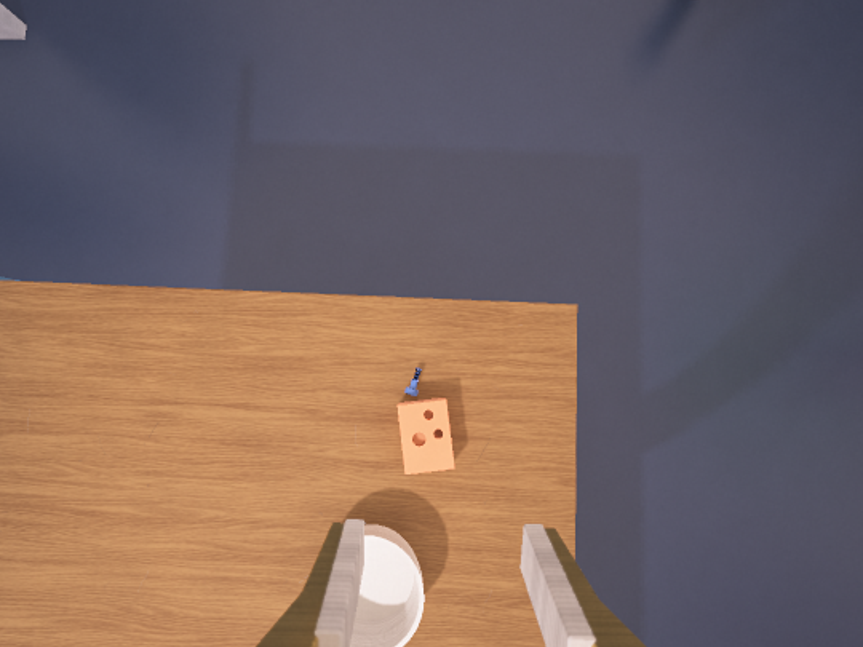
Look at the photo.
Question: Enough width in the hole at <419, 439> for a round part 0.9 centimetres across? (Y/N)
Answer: Y

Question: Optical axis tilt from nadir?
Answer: 6 deg

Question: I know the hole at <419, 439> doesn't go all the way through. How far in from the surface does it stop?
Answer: 0.8 centimetres

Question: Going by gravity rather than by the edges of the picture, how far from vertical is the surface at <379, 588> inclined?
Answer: 90 deg

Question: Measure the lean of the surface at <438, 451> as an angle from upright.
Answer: 90 deg

